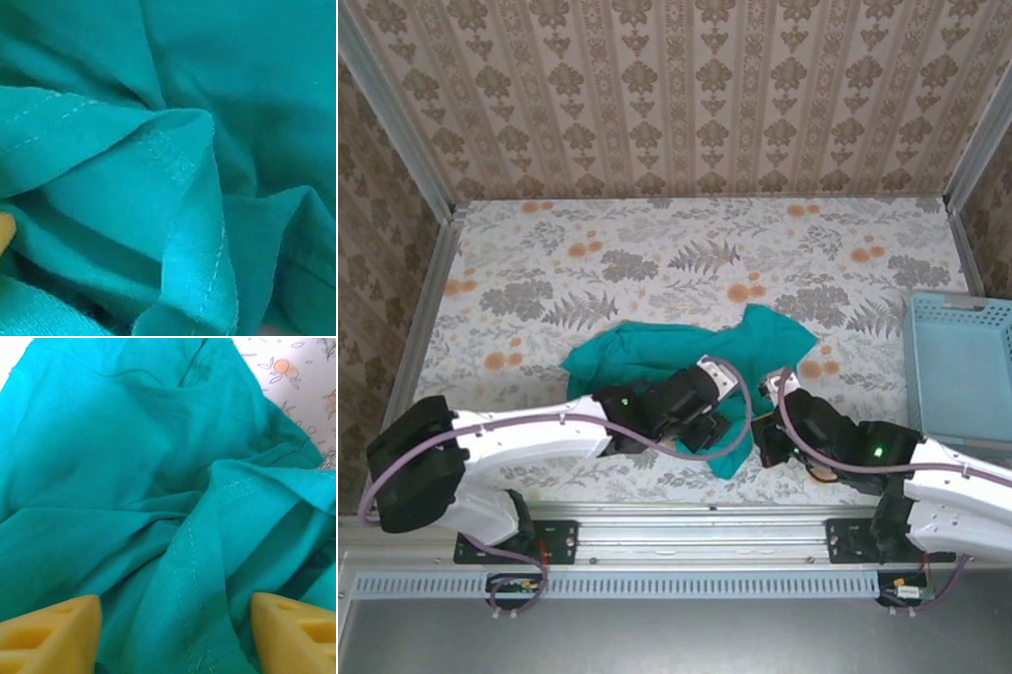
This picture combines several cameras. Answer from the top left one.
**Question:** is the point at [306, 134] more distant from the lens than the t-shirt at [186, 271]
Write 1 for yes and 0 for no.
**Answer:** 1

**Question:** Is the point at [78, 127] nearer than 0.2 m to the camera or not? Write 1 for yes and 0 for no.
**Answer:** 1

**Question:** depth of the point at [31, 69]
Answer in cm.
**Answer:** Somewhere near 18.7 cm.

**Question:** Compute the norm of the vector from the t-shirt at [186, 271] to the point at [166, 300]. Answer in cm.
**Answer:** approx 0.7 cm

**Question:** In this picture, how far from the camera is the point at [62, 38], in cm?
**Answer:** It's 18.7 cm away.

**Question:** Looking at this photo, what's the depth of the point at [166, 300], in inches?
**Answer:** Depth: 4.4 in.

